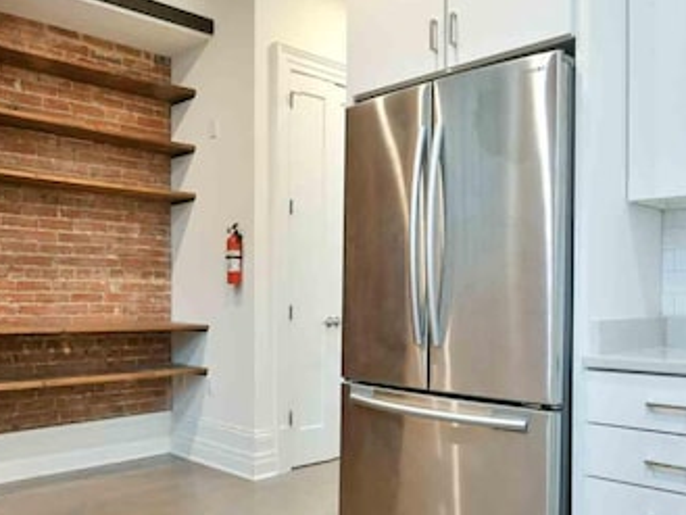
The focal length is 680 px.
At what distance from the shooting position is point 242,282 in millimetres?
4250

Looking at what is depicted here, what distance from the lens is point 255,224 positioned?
4.20 metres

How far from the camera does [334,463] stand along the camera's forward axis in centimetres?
456

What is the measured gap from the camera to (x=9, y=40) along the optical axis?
154 inches

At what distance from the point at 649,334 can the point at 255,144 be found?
2507mm

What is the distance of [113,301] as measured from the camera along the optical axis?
4399mm

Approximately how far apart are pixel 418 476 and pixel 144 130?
10.6 ft

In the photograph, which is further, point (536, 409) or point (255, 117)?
point (255, 117)

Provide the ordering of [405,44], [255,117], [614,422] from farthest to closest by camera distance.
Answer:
[255,117] → [405,44] → [614,422]

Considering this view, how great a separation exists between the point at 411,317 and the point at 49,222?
268cm

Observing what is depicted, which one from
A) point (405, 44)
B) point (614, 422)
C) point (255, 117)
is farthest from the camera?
point (255, 117)

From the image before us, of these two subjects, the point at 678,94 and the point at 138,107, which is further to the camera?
the point at 138,107

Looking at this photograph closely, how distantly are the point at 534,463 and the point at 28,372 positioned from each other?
303 cm

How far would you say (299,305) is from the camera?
14.7 feet

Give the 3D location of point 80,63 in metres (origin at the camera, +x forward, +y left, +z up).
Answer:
(4.10, 1.62, 1.19)

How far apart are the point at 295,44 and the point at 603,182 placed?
269 cm

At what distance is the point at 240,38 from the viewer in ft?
14.2

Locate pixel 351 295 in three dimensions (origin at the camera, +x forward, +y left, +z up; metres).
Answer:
(2.67, -0.02, -0.15)

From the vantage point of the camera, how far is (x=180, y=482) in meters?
3.88

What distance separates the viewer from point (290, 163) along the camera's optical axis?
4433 mm

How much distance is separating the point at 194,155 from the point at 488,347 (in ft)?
9.69

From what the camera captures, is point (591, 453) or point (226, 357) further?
point (226, 357)

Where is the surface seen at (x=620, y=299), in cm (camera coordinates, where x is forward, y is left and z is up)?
(238, -88, -14)
